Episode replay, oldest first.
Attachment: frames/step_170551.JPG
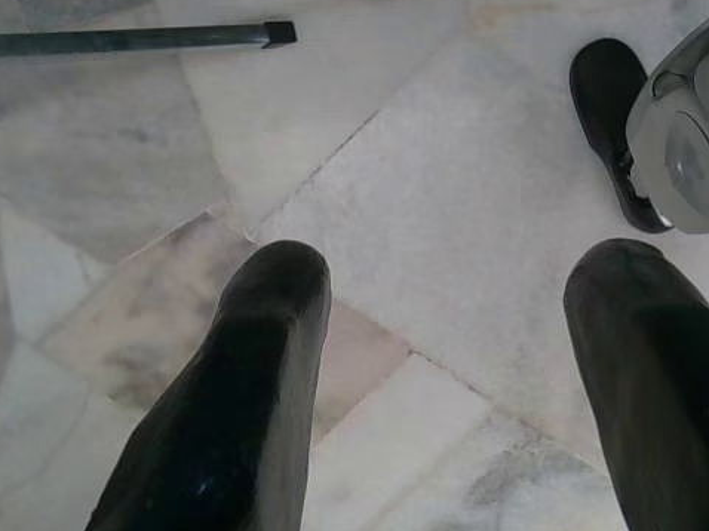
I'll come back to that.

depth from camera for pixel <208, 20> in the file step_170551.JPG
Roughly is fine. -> 623 mm
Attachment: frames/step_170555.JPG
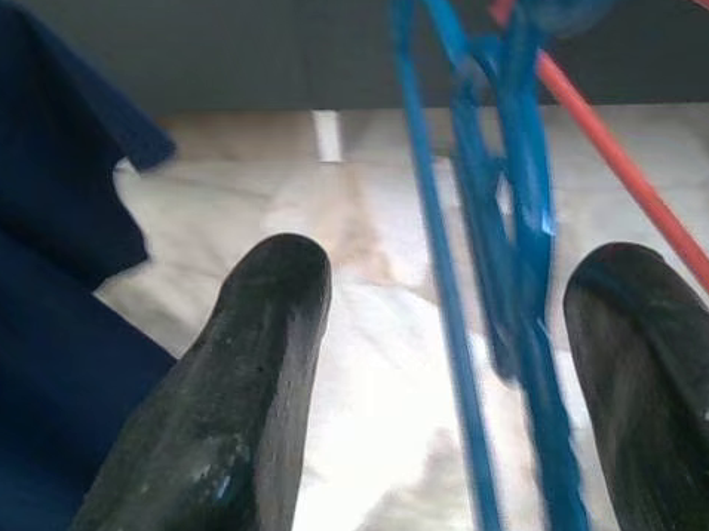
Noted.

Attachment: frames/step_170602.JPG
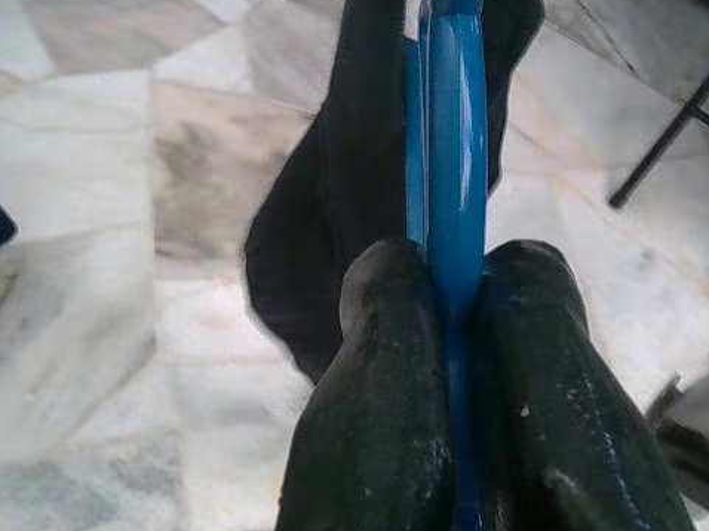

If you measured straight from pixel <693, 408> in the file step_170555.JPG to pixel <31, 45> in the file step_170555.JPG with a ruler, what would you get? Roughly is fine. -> 332 mm
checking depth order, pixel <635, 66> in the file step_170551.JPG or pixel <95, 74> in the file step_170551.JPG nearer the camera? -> Pixel <635, 66> in the file step_170551.JPG
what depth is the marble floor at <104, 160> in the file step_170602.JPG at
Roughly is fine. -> 933 mm
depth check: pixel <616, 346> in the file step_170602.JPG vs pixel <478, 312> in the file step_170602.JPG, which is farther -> Pixel <616, 346> in the file step_170602.JPG
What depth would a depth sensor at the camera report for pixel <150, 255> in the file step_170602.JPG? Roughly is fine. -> 870 mm
